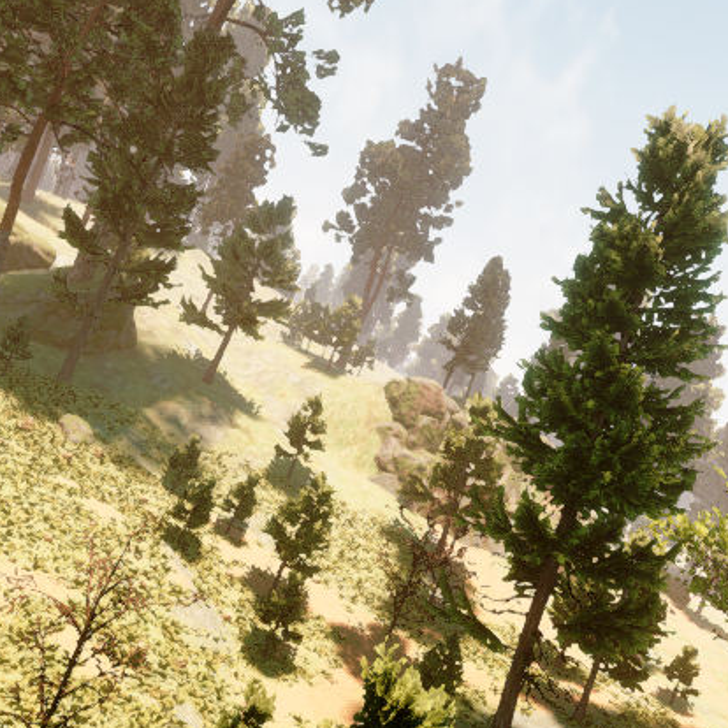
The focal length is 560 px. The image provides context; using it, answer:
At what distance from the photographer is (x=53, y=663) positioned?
1441cm

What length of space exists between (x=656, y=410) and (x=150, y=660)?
61.7 ft

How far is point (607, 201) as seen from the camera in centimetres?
2090

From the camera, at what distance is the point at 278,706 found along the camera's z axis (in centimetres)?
1874

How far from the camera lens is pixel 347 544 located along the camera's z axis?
34131mm

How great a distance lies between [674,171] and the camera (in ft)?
65.4

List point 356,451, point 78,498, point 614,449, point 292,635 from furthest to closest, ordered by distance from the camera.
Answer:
point 356,451 → point 78,498 → point 292,635 → point 614,449

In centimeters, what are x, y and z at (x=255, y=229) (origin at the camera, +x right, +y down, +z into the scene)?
(-895, -1089, 4720)

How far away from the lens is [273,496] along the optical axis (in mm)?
35752

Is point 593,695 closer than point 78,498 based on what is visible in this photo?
No

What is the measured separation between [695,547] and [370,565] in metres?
17.0

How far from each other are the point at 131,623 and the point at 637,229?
21.2m

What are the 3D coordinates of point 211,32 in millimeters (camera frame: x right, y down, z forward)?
(-10018, -21575, 38438)

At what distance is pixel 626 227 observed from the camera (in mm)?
19317

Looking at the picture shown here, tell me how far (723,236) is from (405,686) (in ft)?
60.9

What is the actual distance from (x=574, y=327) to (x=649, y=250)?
3.28 m

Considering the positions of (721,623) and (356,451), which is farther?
(721,623)

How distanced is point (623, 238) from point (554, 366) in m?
4.87

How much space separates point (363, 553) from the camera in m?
33.9

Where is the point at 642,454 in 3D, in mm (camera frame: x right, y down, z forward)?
(8274, 2757, 16675)

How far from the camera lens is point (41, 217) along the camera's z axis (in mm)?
65147

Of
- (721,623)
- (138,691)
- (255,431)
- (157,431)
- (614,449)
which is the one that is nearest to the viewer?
(138,691)

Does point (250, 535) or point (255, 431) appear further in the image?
point (255, 431)
